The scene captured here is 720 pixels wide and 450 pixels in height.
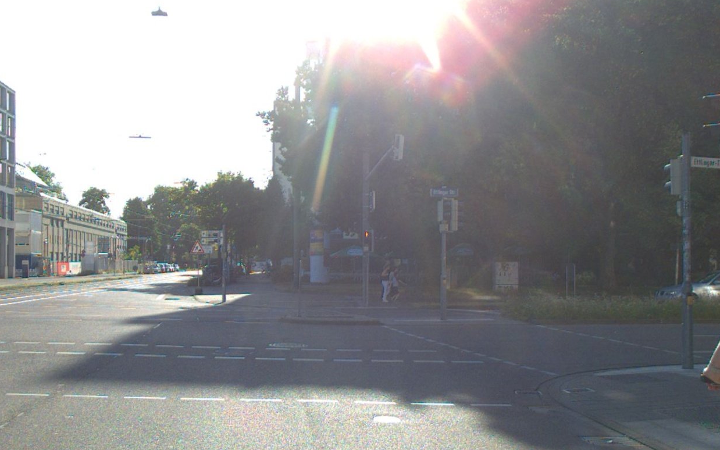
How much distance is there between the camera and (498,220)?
4727cm

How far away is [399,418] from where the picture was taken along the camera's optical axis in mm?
10285

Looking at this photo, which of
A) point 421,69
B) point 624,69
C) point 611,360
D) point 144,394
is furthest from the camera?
point 421,69

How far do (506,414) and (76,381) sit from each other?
5.73 metres

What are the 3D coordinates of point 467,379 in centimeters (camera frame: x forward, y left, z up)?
(1387, -158, -218)

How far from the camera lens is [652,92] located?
179ft

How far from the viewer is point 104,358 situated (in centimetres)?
1533

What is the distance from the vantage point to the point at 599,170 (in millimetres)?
44711

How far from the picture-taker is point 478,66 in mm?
43532

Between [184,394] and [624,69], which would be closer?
[184,394]

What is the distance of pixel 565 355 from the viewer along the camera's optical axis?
1756 cm

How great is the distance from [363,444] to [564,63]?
4002cm

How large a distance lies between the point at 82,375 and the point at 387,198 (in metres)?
32.8

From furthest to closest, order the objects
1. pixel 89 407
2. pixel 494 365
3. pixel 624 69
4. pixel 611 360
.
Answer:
pixel 624 69 > pixel 611 360 > pixel 494 365 > pixel 89 407

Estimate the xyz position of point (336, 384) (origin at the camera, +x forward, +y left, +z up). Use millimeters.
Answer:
(12923, 327, -2094)

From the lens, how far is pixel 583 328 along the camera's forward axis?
23.1 metres

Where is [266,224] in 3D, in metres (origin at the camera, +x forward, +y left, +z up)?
(75.57, 7.55, 0.07)

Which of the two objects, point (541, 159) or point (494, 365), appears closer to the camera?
point (494, 365)

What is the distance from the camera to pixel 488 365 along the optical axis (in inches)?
622

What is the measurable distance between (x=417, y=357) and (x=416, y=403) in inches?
216

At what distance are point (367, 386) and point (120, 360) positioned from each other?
4741 millimetres

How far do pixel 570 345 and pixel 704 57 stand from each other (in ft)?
95.0

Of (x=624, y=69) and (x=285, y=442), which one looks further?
(x=624, y=69)
